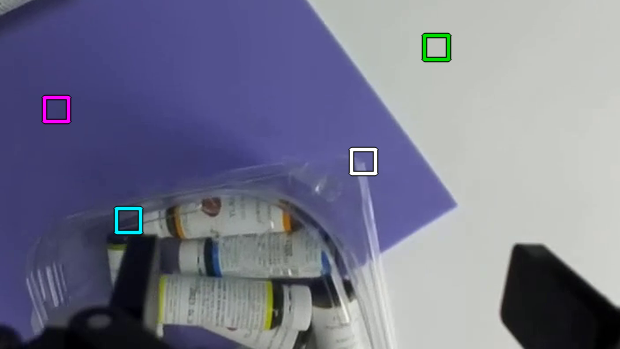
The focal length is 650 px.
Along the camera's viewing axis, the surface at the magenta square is 32.7 centimeters out.
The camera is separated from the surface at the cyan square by 32.5 centimeters.
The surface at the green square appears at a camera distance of 30.5 centimeters.
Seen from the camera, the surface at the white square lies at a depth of 32.4 centimeters.
